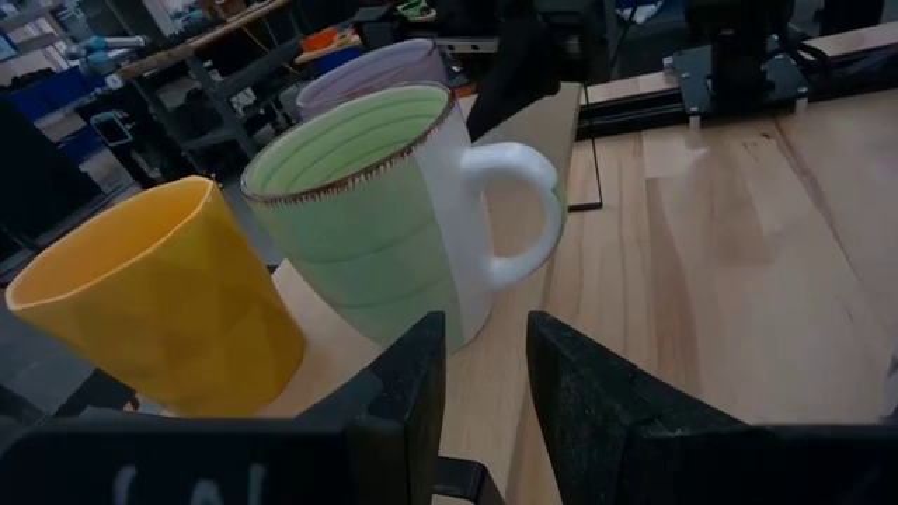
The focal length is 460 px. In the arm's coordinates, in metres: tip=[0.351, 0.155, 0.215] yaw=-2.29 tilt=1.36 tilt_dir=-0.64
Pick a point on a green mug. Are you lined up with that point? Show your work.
Green mug: at (379, 211)
Spot straight below the gripper: below the image
Error right in the image ~ -0.029 m
Error up in the image ~ 0.048 m
Image right, in the arm's axes = (cos(yaw), sin(yaw)) = (cos(-2.29), sin(-2.29)) = (-0.659, -0.752)
Image up, in the arm's axes = (-sin(yaw), cos(yaw)) = (0.752, -0.659)
Move = error right * image right + error up * image up = -0.029 * (-0.659, -0.752) + 0.048 * (0.752, -0.659) = (0.055, -0.010) m
New position = tip + move = (0.351, 0.155) + (0.055, -0.010) = (0.406, 0.145) m
Distance to move = sqrt(0.055**2 + (-0.010)**2) = 0.056 m
Lined up (within 0.02 m)? 0.056 >= 0.02, so no
